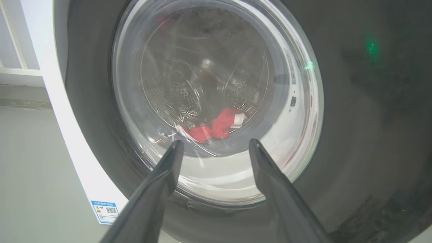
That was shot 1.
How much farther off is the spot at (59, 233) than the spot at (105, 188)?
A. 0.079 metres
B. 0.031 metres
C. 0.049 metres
A
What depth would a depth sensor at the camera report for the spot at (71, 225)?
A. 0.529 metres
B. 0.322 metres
A
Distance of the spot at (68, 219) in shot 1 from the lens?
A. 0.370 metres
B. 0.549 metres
B
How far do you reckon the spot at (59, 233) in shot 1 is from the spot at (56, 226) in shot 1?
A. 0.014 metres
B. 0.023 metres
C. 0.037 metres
C
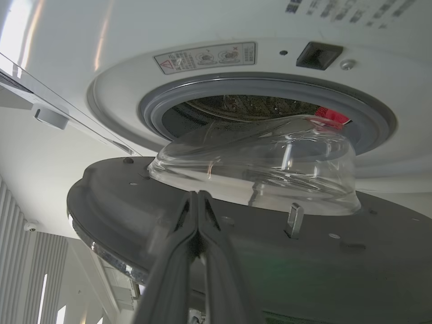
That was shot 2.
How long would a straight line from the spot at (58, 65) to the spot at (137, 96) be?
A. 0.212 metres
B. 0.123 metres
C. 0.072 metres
C
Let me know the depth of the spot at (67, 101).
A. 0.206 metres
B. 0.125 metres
A
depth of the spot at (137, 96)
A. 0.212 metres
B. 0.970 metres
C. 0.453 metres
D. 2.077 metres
A
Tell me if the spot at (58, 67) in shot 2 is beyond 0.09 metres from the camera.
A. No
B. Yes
B
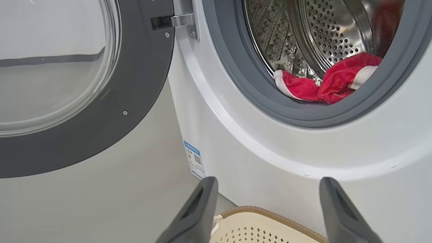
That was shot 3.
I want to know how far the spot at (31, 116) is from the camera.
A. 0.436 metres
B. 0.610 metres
A
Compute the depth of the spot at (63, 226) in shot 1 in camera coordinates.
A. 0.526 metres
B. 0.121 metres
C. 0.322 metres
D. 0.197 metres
A
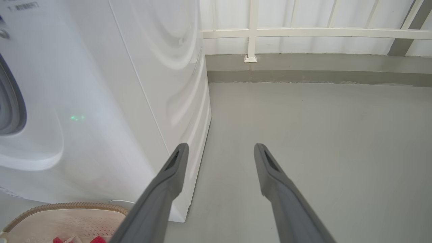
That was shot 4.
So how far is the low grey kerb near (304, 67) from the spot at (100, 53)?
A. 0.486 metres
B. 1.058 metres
B
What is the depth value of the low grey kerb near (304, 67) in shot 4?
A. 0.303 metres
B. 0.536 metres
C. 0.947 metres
C
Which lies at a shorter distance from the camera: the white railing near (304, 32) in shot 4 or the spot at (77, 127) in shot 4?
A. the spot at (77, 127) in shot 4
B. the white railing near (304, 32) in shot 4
A
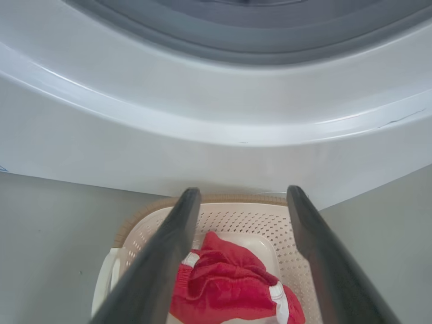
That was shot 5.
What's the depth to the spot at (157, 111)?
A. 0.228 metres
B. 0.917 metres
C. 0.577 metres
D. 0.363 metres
A
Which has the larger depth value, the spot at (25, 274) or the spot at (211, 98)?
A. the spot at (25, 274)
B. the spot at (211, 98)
A
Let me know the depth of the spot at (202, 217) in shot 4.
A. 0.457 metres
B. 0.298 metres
A
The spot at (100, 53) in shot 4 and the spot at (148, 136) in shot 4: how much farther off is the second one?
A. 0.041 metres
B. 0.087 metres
B
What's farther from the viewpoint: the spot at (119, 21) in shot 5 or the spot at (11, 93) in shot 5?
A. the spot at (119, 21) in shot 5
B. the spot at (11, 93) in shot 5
B
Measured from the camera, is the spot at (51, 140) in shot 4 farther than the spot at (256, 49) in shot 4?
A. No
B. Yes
A
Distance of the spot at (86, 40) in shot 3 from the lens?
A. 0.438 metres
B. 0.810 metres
A
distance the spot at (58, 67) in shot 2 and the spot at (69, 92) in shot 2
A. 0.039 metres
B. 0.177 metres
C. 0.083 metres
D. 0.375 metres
A
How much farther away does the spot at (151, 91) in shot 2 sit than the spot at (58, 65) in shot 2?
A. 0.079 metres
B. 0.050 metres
B
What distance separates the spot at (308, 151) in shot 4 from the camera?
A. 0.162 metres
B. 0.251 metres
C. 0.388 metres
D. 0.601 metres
D
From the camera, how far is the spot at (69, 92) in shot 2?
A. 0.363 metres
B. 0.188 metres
B
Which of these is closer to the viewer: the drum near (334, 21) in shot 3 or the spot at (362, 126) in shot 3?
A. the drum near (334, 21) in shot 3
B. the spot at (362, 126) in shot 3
B
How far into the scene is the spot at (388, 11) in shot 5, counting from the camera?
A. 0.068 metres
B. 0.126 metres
B
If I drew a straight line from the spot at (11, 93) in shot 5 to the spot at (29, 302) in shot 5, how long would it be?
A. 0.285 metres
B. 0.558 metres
A
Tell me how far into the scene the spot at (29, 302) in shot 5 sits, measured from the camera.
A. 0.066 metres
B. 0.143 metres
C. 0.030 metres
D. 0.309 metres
D
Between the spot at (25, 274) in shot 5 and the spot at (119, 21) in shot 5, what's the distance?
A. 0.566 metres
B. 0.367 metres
B
